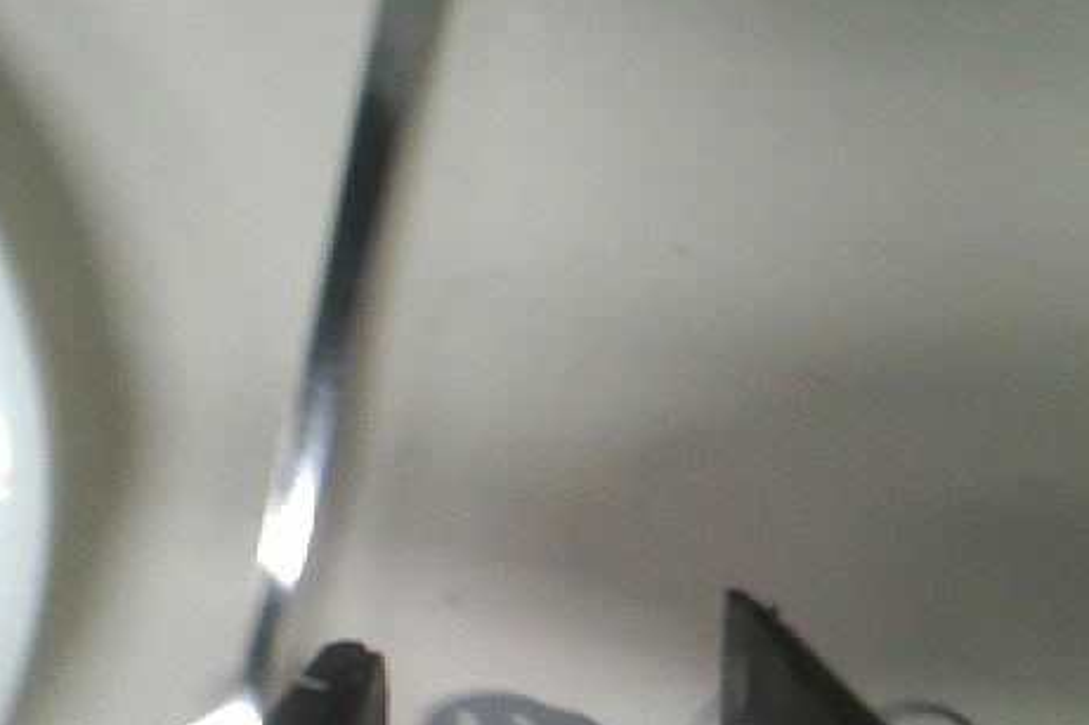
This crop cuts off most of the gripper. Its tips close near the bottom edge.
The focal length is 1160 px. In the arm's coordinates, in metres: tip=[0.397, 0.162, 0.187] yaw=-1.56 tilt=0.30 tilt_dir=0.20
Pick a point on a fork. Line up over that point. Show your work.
Fork: pixel (346, 289)
Spot straight below the gripper: (588, 580)
Error right in the image ≈ -0.036 m
Error up in the image ≈ 0.045 m
Image right, in the arm's axes = (cos(yaw), sin(yaw)) = (cos(-1.56), sin(-1.56)) = (0.011, -1.000)
Image up, in the arm's axes = (-sin(yaw), cos(yaw)) = (1.000, 0.011)
Move = error right * image right + error up * image up = -0.036 * (0.011, -1.000) + 0.045 * (1.000, 0.011) = (0.045, 0.036) m
Goal = tip + move = (0.397, 0.162) + (0.045, 0.036) = (0.442, 0.198) m
Distance to move = sqrt(0.045^2 + 0.036^2) = 0.058 m
Lined up already (within 0.02 m)? 0.058 >= 0.02, so no
